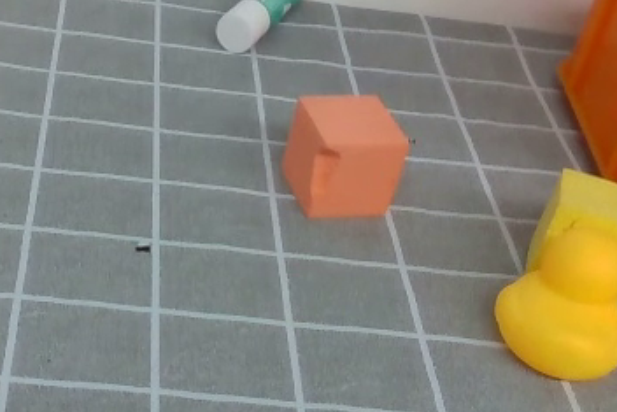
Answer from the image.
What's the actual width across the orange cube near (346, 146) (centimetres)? 5.2 centimetres.
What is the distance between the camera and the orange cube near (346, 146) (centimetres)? 42.2 centimetres.
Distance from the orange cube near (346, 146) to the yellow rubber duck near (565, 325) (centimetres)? 10.8 centimetres.
